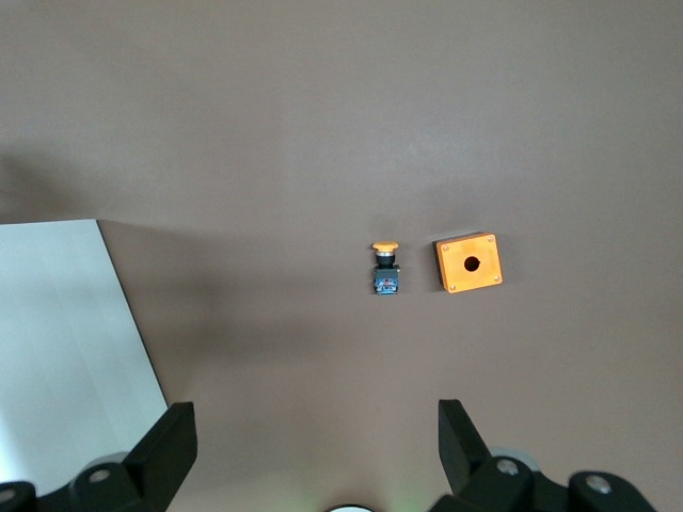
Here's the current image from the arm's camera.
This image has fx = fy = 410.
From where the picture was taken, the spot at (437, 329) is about 65.2 cm away.
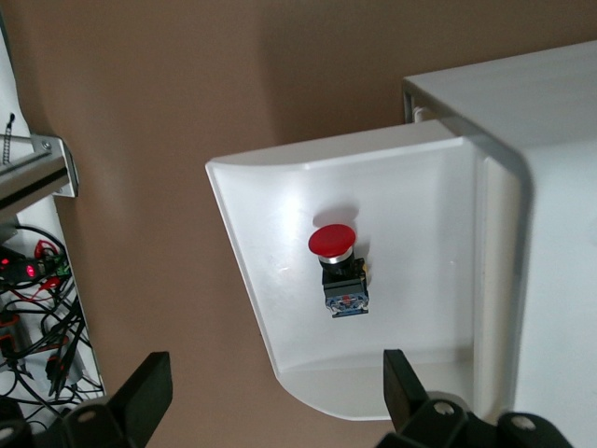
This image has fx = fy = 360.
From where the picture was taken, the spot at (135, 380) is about 12.3 cm away.
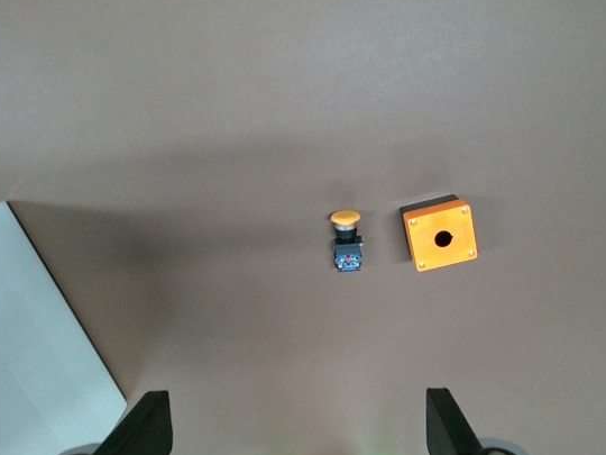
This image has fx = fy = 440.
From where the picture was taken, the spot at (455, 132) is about 54.3 cm away.
